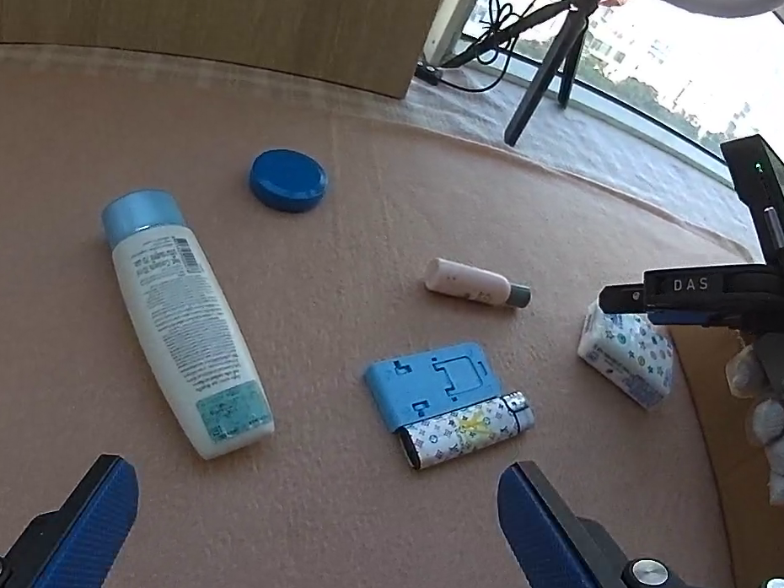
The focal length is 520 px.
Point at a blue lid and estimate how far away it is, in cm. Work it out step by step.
Location: (289, 181)
Opposite edges: (250, 171), (325, 190)
Size in the image = √((325 − 250)² + (190 − 171)²) = 77 px
Physical size ≈ 5.0 cm
Distance = focal length × physical size / size in the image = 520 × 5.0 / 77 = 33.8 cm
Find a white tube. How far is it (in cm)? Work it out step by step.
Location: (186, 330)
Opposite edges: (139, 341), (226, 302)
Size in the image = √((226 − 139)² + (341 − 302)²) = 95 px
Physical size ≈ 4.5 cm
Distance = focal length × physical size / size in the image = 520 × 4.5 / 95 = 24.6 cm
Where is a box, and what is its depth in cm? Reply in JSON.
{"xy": [621, 345], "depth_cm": 30.3}
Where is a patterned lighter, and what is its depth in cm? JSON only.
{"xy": [458, 433], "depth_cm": 25.3}
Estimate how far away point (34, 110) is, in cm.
32.1
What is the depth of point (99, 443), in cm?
21.2
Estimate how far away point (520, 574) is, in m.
0.227
